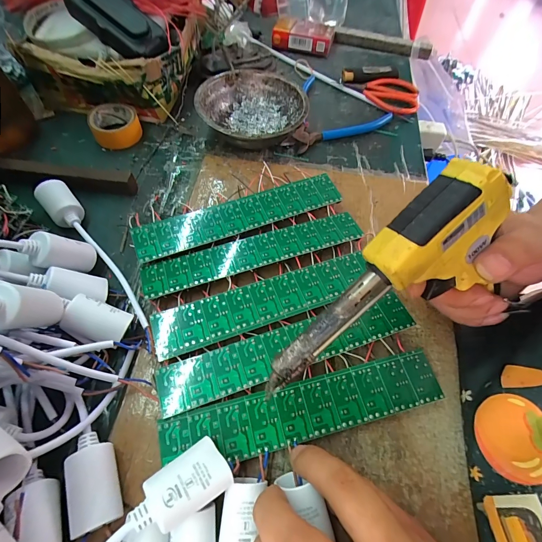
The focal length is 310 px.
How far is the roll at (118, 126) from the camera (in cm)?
36.2
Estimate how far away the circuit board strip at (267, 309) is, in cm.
26.2
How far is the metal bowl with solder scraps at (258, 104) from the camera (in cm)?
37.2
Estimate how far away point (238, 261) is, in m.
0.28
